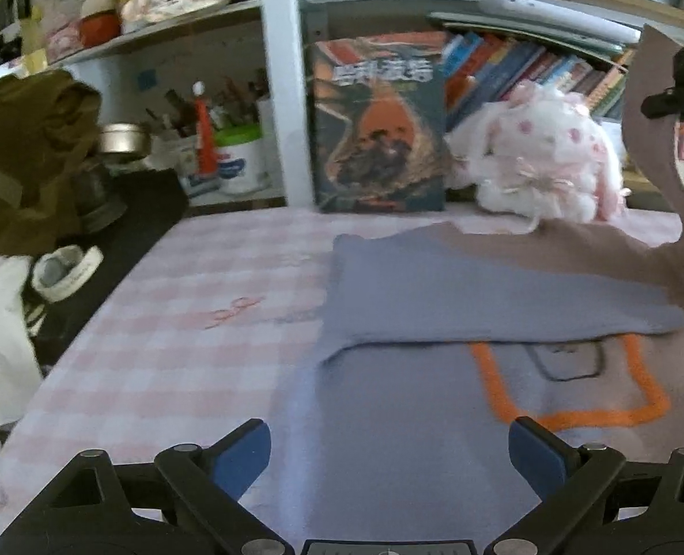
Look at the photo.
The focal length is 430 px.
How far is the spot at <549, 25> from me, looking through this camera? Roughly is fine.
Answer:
The spot at <549, 25> is at a depth of 45 centimeters.
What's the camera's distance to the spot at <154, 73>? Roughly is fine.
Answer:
Along the camera's viewing axis, the spot at <154, 73> is 78 centimeters out.
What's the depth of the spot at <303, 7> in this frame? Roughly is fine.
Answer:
The camera is separated from the spot at <303, 7> by 58 centimeters.
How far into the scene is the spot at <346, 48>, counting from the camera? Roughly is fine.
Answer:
From the viewpoint of this photo, the spot at <346, 48> is 49 centimeters away.
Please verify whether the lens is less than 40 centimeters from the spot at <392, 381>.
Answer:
Yes.
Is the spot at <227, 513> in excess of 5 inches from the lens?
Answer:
No.
